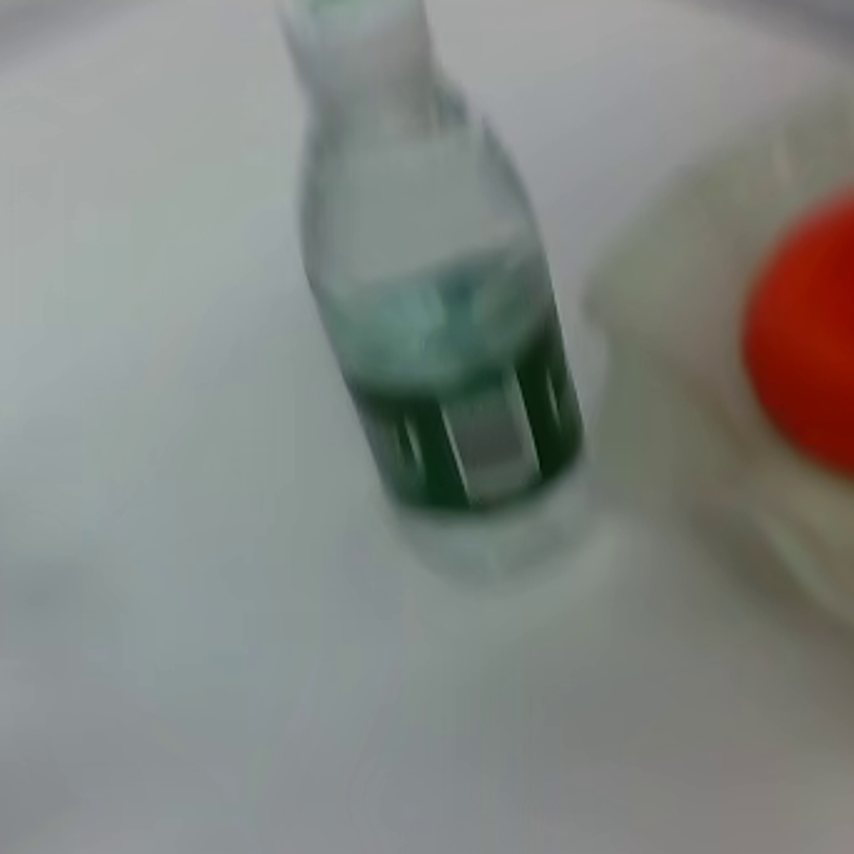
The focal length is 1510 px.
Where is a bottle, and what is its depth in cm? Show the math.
Position in the image: (423, 243)
Edge pixels: (318, 299), (536, 226)
Apparent span = sqrt((536 - 318)**2 + (299 - 226)**2) = 230 px
Real span ~ 5.6 cm
Depth = focal length * real span / apparent span = 1510 * 5.6 / 230 = 36.8 cm
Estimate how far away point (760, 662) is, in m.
0.387
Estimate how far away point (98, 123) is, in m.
0.713
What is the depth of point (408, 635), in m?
0.427
